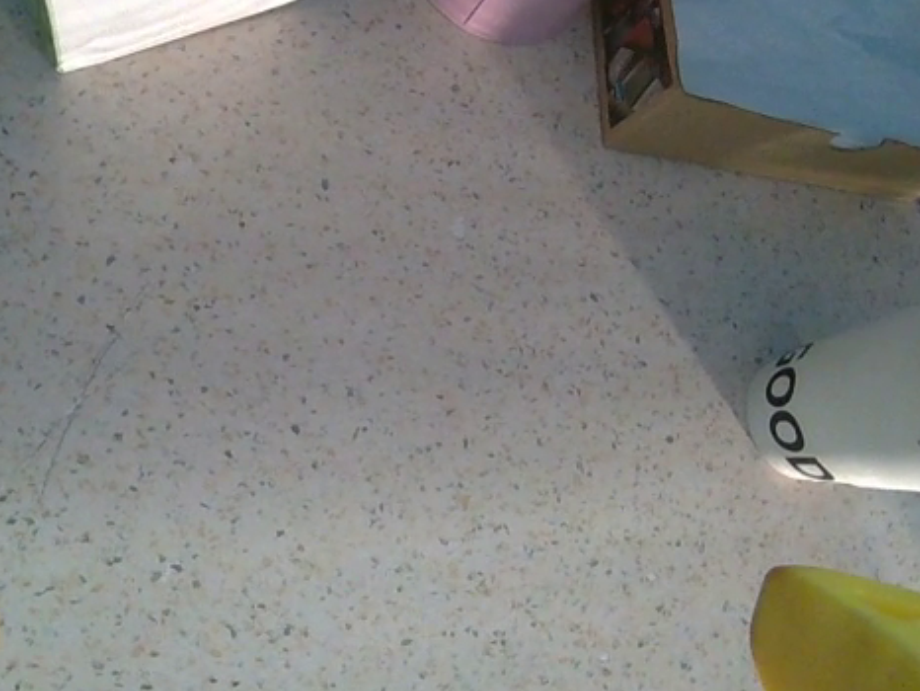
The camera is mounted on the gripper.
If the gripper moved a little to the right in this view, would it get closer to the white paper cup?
Yes
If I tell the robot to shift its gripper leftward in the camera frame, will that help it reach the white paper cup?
No
